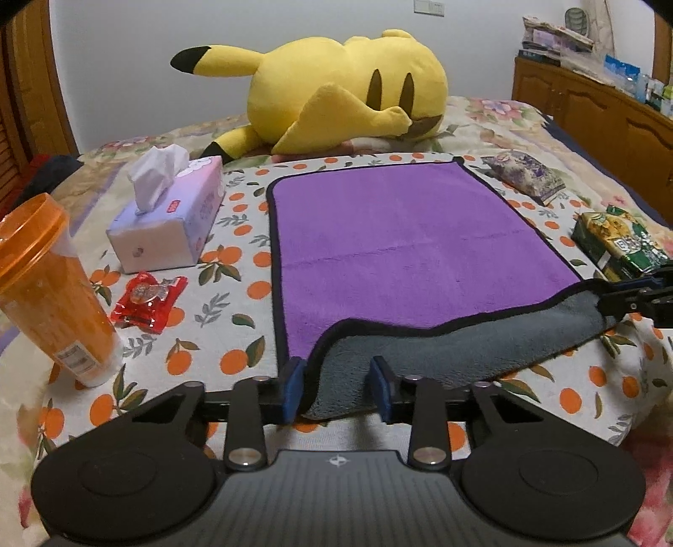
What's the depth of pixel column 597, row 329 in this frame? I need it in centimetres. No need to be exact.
19 cm, roughly.
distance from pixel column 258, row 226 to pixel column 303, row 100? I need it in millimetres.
Looks like 266 mm.
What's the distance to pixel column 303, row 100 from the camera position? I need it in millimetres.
It's 433 mm away.
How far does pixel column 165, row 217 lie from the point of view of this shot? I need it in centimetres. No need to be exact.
Estimated at 24 cm.
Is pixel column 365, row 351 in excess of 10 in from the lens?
No.
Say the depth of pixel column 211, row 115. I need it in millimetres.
I'd say 1304 mm.
